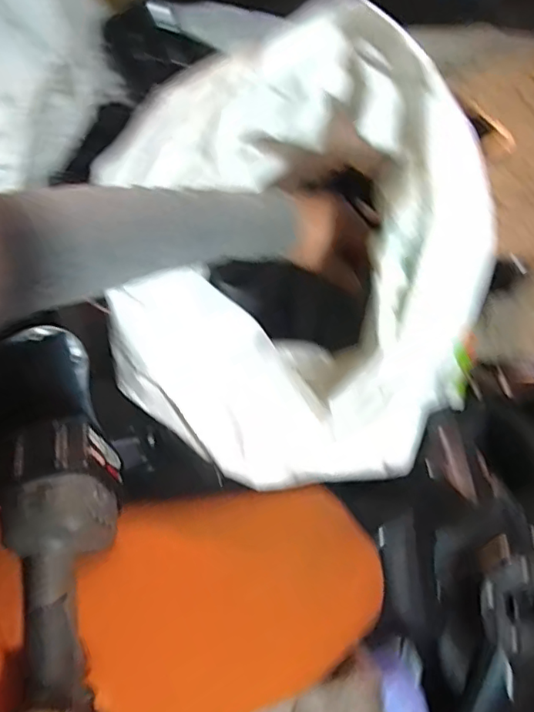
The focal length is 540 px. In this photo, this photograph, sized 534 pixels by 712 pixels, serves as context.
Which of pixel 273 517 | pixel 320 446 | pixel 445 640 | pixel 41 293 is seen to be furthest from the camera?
pixel 445 640

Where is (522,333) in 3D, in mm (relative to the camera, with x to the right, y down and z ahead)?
(446, -41, 938)

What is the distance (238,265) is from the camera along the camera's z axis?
0.685 meters

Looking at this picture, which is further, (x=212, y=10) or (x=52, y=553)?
(x=212, y=10)

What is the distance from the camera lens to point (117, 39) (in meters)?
1.087

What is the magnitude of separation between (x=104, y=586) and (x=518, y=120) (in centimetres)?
113.3

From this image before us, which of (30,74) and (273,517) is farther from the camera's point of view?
(30,74)

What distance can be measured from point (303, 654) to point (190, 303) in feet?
1.034

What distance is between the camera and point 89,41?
102.7 centimetres

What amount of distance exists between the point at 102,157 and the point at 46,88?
1.648 feet

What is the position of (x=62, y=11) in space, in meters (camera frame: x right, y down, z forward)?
(-0.347, -0.585, 0.878)

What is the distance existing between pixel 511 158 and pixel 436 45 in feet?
1.022

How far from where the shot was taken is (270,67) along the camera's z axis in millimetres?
460

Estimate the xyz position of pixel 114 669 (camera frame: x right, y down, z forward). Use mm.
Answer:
(-119, 242, 440)

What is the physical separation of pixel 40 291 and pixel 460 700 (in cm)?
63.9

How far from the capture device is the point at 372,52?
41.9cm

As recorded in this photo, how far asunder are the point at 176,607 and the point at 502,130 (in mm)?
1068

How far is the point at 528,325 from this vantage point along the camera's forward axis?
0.939 meters

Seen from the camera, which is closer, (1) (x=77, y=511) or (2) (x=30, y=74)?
(1) (x=77, y=511)

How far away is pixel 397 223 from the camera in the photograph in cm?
38.5

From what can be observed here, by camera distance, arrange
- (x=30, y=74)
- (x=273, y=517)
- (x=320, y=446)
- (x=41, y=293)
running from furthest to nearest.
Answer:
1. (x=30, y=74)
2. (x=273, y=517)
3. (x=320, y=446)
4. (x=41, y=293)

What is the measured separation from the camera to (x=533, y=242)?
991mm

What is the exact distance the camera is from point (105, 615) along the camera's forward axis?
444mm
